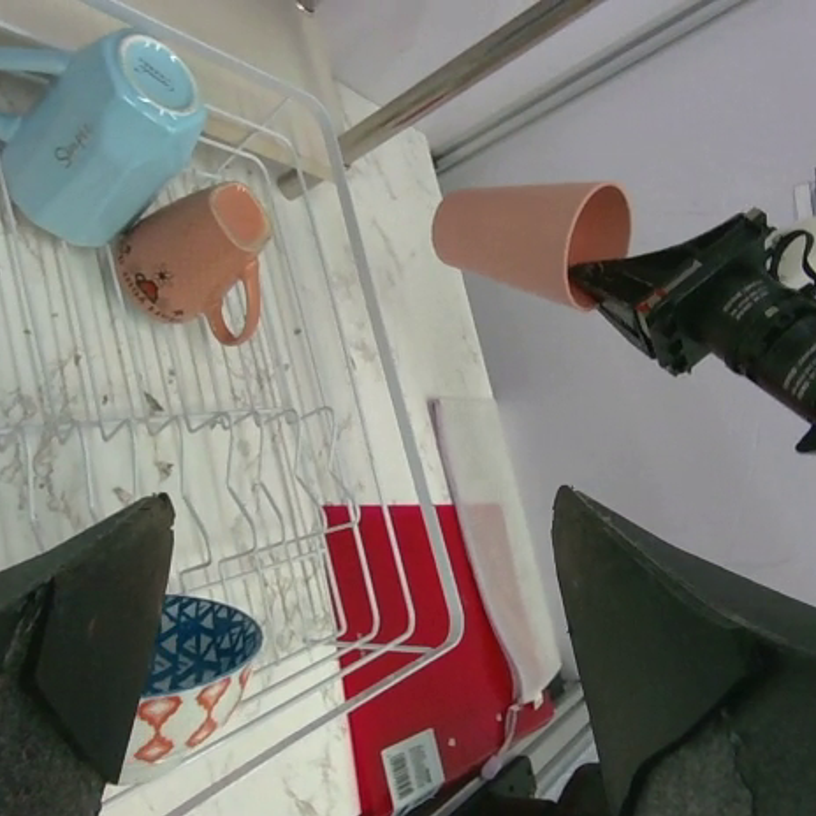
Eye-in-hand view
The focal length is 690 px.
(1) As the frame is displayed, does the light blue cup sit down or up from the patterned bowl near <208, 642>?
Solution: up
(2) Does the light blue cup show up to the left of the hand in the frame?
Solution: yes
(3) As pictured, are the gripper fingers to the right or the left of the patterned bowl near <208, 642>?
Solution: right
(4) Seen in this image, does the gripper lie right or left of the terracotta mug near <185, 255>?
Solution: right
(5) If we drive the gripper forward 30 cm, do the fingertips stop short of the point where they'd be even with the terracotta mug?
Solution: no
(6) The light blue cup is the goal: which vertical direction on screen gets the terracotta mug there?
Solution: up
